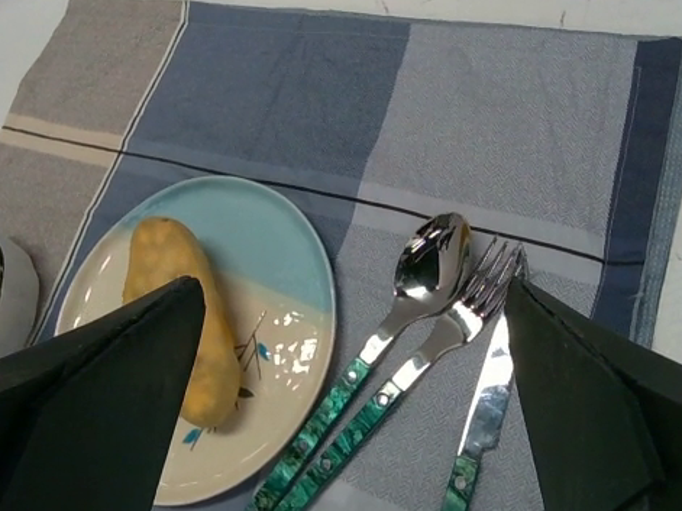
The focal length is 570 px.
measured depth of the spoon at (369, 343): 0.328 m
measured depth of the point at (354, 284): 0.347 m
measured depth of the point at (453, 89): 0.365 m
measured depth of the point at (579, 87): 0.333 m
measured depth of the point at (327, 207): 0.371 m
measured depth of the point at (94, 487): 0.098 m
